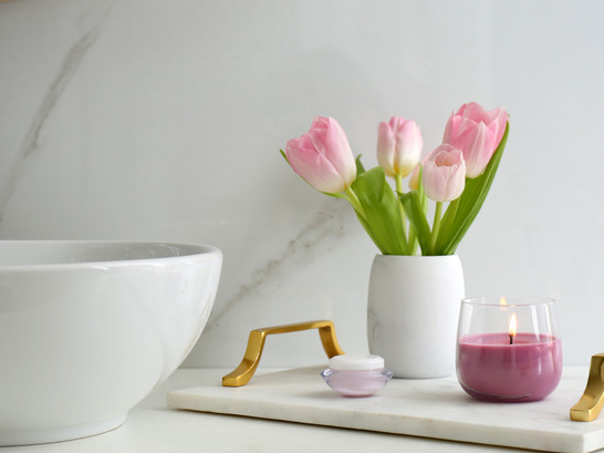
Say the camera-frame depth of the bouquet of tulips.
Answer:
1090mm.
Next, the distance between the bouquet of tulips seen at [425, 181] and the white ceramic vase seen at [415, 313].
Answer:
123mm.
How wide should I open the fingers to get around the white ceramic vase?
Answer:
82mm.
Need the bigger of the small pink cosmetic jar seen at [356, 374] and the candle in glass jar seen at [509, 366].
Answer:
The candle in glass jar.
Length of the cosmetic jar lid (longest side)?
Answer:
46mm.
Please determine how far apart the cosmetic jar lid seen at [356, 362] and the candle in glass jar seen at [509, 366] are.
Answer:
123mm.
